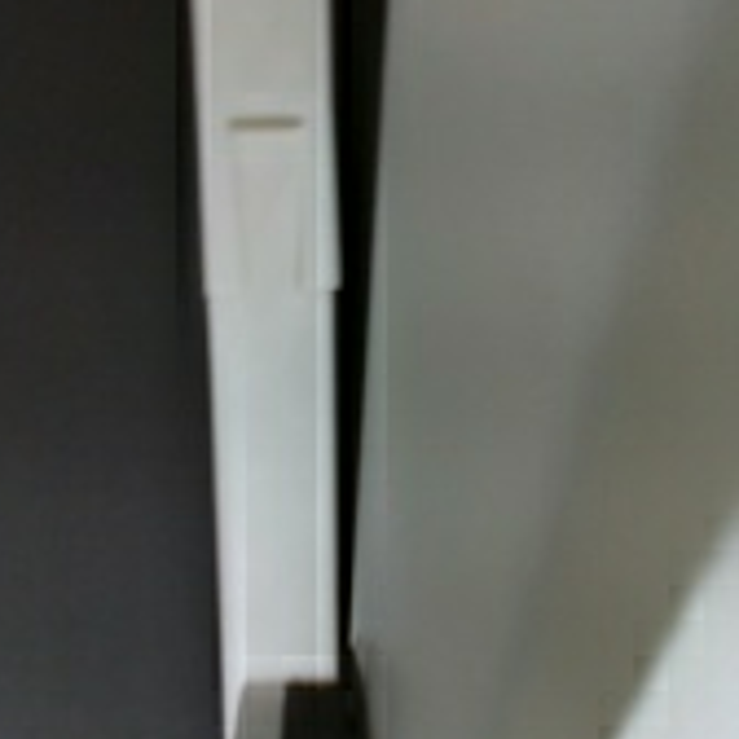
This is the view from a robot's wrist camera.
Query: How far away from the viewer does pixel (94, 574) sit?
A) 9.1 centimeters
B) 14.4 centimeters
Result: B
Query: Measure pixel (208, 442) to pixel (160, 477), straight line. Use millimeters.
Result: 11 millimeters.
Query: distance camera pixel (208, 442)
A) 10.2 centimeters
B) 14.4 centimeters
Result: B
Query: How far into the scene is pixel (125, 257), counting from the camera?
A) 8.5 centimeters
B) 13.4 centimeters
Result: B
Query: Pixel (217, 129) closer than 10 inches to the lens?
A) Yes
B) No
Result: A
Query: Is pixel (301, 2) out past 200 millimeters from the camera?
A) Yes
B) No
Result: B
